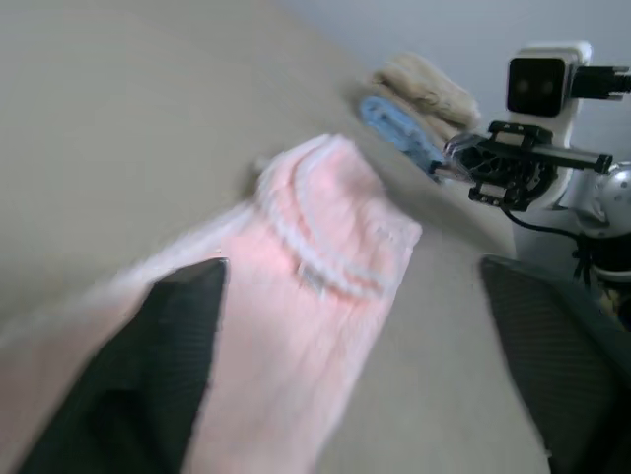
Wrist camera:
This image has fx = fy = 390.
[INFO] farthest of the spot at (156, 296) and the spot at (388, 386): the spot at (388, 386)
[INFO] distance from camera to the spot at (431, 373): 9 inches
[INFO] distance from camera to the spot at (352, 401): 8 inches
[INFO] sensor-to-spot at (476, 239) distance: 17 inches
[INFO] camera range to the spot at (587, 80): 10 inches
